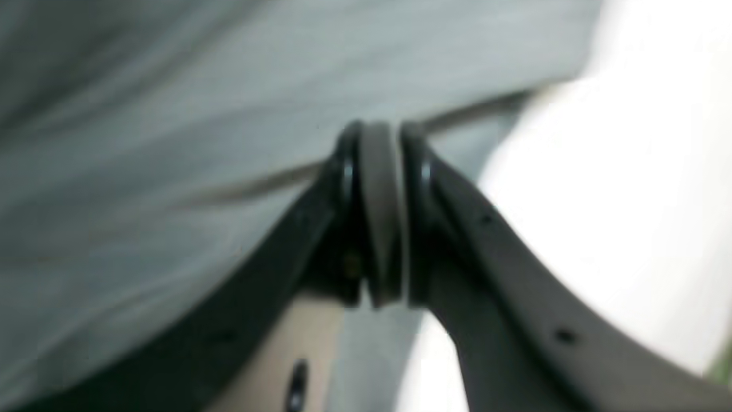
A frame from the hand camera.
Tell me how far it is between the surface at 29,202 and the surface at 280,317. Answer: Approx. 4.7 inches
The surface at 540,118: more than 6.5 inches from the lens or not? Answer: Yes
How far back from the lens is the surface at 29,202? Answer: Approx. 5.5 inches
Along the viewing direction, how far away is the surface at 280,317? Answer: Approx. 2.5 inches
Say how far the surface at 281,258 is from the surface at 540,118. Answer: Approx. 9.1 inches
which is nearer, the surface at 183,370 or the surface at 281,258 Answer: The surface at 183,370
